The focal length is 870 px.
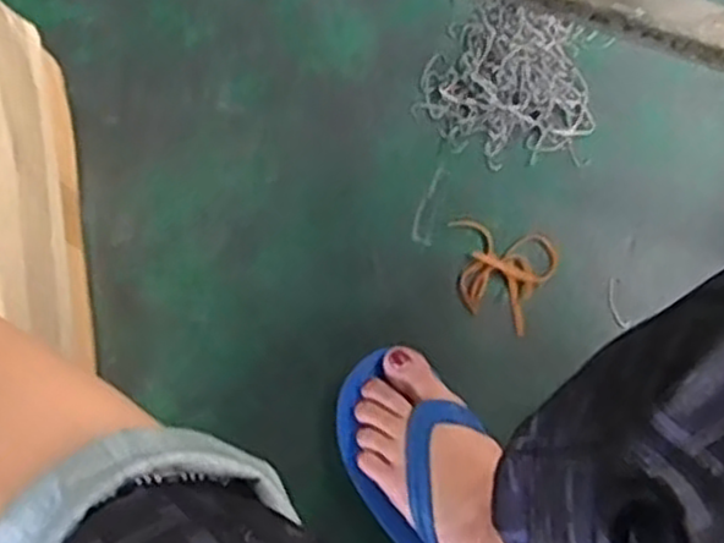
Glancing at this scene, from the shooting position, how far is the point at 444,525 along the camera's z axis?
607mm

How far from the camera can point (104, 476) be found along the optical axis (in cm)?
28.9

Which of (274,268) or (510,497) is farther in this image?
(274,268)

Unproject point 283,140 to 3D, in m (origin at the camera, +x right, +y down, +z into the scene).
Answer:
(-0.065, -0.108, 0.719)

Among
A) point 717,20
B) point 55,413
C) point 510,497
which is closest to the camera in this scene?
point 55,413

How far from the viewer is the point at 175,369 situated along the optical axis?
679 mm

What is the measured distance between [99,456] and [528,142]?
1.619 ft

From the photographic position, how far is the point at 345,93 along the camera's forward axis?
718 millimetres

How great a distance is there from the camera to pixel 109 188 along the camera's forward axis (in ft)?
2.331

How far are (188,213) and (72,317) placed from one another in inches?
5.38

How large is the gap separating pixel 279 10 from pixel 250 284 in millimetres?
231

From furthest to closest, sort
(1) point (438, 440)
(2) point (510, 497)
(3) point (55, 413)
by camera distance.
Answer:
(1) point (438, 440) → (2) point (510, 497) → (3) point (55, 413)

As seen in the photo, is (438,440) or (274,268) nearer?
(438,440)

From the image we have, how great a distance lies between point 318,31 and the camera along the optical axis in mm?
728

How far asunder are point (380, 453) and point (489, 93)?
0.301 meters

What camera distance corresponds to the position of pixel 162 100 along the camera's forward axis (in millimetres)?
720

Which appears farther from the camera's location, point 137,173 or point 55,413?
point 137,173

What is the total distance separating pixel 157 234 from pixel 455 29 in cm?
29.8

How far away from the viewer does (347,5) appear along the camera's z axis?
733mm

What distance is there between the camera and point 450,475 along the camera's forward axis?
0.603 meters

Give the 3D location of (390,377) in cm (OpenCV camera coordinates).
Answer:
(2.1, 7.8, 64.3)

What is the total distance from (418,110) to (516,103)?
8.0cm

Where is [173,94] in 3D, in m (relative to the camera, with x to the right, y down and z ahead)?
(-0.155, -0.145, 0.721)
